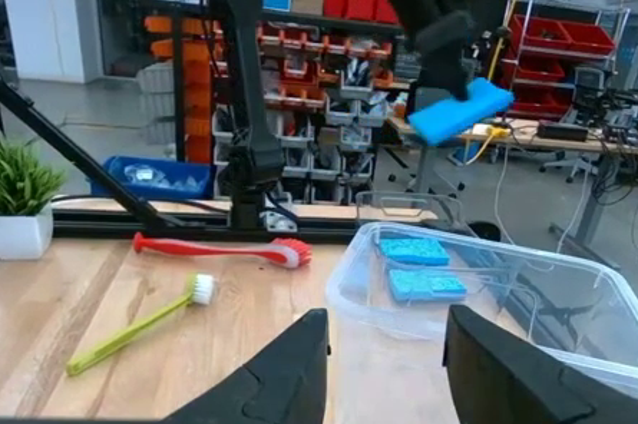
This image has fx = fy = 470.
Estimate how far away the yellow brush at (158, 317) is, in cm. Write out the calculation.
Physical size ~ 18.2 cm
Opposite edges: (77, 374), (212, 281)
Apparent size = sqrt((212 - 77)**2 + (374 - 281)**2) = 164 px
Distance from the camera = focal length * physical size / apparent size = 470 * 18.2 / 164 = 52.2 cm
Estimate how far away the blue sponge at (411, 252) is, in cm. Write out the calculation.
Physical size ~ 6.7 cm
Opposite edges: (383, 252), (446, 252)
Apparent size = 446 - 383 = 63 px
Distance from the camera = focal length * physical size / apparent size = 470 * 6.7 / 63 = 50.0 cm
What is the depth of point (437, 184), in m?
3.714
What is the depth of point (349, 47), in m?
2.183
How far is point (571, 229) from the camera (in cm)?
329.8
